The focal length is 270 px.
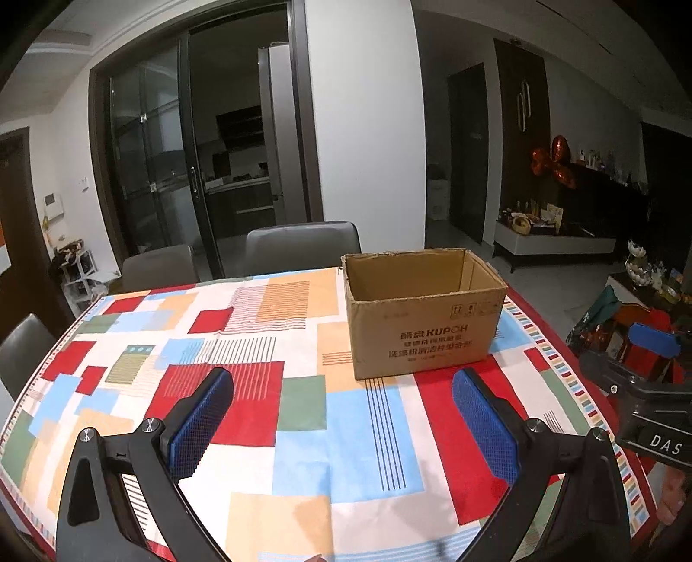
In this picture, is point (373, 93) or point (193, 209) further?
point (193, 209)

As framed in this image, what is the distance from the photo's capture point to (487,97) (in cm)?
184.1

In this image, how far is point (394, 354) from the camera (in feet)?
1.23

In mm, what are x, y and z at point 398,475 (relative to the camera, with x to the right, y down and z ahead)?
(68, 221, 265)

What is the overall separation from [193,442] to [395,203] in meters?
1.50

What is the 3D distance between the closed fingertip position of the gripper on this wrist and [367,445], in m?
0.24

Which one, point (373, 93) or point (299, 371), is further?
point (373, 93)

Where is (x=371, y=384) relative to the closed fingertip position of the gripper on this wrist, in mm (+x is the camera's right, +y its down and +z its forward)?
(45, 106, 269)

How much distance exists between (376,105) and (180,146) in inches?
45.96

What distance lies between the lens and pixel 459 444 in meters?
0.29

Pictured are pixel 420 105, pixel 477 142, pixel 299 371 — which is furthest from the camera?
pixel 477 142

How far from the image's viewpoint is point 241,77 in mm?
2398

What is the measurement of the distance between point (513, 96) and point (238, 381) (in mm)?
2881

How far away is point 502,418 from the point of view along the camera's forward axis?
71mm

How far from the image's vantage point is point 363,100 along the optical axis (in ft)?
3.63

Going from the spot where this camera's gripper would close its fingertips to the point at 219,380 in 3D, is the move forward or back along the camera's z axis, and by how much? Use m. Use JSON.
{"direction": "back", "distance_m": 0.032}

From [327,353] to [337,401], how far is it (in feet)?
0.35

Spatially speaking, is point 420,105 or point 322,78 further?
point 420,105

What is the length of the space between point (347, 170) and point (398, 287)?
1048mm

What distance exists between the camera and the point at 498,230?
7.316 feet

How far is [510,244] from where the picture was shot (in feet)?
6.72

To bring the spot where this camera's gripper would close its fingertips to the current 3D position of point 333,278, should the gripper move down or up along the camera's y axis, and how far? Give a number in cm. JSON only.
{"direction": "up", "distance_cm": 7.6}

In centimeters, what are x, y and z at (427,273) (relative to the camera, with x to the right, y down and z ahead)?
(15.4, -3.9, 46.9)

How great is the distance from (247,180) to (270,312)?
119.20 inches

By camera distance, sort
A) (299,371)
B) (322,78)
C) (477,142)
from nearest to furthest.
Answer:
(299,371) < (322,78) < (477,142)

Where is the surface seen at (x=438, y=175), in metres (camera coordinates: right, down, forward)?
(1.319, -1.647, 3.256)

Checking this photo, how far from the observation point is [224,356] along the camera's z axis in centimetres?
47.0
